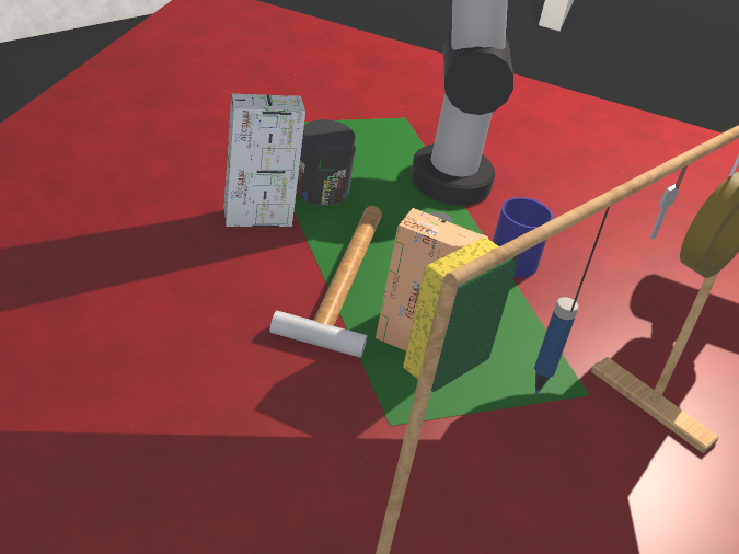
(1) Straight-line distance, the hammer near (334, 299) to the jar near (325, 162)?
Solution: 23.1 cm.
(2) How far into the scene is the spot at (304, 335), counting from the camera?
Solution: 114.5 cm.
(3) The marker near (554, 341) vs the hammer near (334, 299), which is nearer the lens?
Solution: The marker.
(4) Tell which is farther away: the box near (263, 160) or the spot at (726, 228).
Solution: The box near (263, 160).
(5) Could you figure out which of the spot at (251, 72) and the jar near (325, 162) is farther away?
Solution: The spot at (251, 72).
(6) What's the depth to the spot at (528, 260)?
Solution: 130.3 cm.
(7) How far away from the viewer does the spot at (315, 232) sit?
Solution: 133.3 cm.
